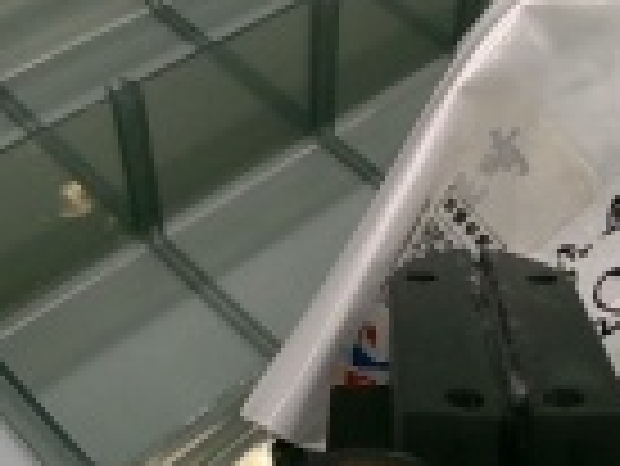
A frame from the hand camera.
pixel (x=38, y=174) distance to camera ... 7.2 inches
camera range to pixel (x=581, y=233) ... 4.0 inches
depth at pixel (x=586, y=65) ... 4.0 inches
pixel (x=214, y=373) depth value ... 7.5 inches
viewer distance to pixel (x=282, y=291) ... 8.0 inches
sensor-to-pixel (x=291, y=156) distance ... 9.0 inches
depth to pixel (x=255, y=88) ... 8.2 inches
